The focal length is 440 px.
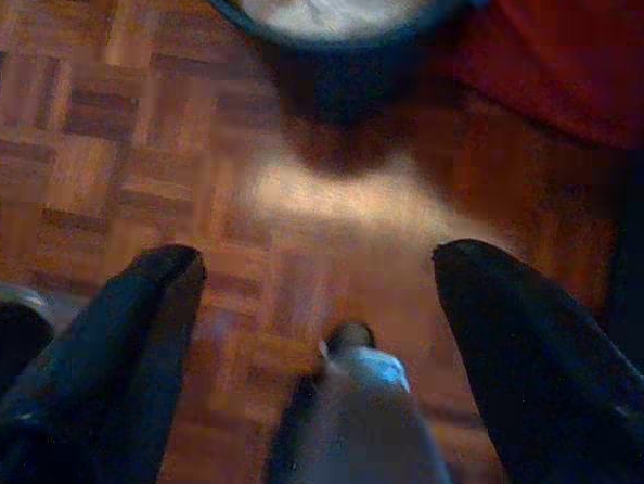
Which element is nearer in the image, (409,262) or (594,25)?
(594,25)

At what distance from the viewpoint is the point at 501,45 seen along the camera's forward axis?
53.0 cm

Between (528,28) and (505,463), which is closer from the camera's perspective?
(505,463)

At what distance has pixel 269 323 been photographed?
2.077 feet

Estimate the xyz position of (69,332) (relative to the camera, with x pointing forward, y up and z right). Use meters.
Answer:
(0.064, -0.013, -0.037)

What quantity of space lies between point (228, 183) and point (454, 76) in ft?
1.220

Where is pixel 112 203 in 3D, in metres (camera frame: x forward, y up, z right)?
(0.667, 0.060, -0.327)

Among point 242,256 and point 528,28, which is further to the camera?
point 242,256

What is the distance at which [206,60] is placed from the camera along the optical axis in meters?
0.674

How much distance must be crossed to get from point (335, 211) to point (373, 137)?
0.123 meters

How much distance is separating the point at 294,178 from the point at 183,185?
0.171m

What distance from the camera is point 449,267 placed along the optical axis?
3.93 inches

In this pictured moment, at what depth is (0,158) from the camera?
0.691m

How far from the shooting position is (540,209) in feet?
2.016

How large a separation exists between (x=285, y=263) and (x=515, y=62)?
406mm

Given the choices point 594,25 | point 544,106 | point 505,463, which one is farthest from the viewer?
point 544,106

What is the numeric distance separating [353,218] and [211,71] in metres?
0.322

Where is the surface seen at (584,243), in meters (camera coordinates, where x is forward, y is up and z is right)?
(0.607, -0.002, 0.365)

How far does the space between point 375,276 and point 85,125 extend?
51.7 cm

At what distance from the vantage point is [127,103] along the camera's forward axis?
2.227 feet

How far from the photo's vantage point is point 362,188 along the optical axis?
0.638 meters

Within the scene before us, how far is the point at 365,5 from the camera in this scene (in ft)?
1.553

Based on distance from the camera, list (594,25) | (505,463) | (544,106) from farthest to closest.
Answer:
(544,106) → (594,25) → (505,463)
